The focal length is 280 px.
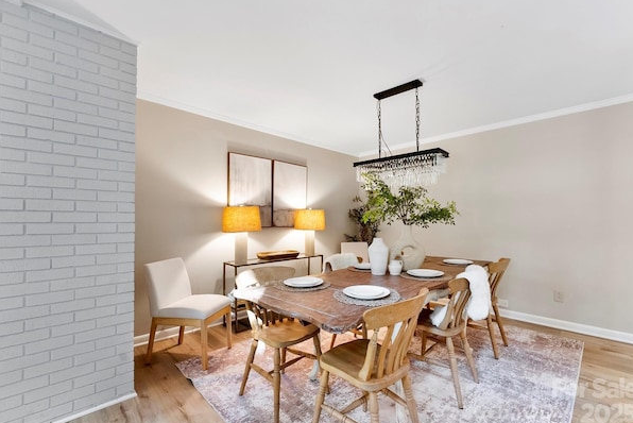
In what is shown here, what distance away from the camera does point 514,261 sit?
339 cm

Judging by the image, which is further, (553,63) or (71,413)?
(553,63)

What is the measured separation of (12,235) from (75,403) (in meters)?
1.06

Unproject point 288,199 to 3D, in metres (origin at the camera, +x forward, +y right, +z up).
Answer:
(3.99, -0.39, 0.17)

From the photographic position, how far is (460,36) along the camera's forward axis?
1.88 m

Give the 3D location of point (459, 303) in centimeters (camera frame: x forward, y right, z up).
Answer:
(195, 99, -64)

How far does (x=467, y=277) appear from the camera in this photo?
193 cm

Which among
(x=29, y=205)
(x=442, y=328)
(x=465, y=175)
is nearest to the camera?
(x=29, y=205)

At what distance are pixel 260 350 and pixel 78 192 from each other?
1863mm

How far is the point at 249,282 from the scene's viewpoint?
2.25m

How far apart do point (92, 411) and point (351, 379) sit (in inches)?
65.7

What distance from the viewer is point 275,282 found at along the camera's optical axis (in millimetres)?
2378

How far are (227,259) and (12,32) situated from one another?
2.45m

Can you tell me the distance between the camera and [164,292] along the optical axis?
8.18ft

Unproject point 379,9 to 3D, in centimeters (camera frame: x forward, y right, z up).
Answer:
(166, 37, 118)

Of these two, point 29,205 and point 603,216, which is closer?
point 29,205

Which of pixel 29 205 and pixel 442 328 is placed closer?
pixel 29 205

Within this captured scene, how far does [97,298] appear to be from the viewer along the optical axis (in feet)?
5.96

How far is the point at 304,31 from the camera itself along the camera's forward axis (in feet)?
6.11

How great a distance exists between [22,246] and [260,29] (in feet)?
6.15

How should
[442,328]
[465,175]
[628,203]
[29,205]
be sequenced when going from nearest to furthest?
[29,205]
[442,328]
[628,203]
[465,175]

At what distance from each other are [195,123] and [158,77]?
690mm

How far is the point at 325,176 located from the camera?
15.0ft
